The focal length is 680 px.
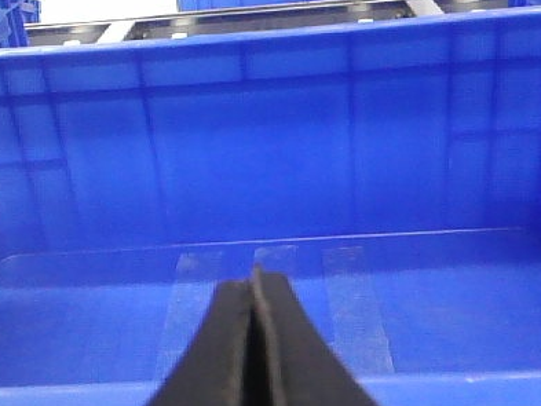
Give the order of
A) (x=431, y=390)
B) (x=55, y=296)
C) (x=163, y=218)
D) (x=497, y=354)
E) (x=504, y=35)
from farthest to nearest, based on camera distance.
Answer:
1. (x=163, y=218)
2. (x=55, y=296)
3. (x=504, y=35)
4. (x=497, y=354)
5. (x=431, y=390)

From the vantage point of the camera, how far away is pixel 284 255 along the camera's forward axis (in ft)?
1.62

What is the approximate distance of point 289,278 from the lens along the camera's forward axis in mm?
471

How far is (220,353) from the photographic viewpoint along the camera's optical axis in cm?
8.9

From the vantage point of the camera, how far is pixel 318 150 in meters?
0.47

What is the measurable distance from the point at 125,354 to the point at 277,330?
344mm

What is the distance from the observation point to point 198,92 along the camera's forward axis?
17.77 inches

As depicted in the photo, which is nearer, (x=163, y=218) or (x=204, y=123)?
(x=204, y=123)

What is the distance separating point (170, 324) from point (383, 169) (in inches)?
7.11

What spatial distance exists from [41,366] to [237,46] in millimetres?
232

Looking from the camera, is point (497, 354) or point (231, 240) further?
point (231, 240)

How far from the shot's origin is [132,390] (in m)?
0.17

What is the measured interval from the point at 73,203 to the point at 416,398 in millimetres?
376

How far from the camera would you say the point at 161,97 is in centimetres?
45.2

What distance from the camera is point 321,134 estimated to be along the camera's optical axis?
18.42 inches

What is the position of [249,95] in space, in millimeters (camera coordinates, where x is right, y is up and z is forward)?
(-14, 72, 453)

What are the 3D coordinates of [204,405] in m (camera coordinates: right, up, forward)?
(-0.007, -0.022, 0.078)

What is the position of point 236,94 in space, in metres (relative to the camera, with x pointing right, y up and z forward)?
(-0.023, 0.073, 0.452)

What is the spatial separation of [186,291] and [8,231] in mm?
148

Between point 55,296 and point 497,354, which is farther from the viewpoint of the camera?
point 55,296

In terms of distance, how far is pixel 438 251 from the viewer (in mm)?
489

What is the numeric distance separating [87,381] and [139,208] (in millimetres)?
138

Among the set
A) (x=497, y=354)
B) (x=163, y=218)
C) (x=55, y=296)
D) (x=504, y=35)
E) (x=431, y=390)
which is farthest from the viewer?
(x=163, y=218)
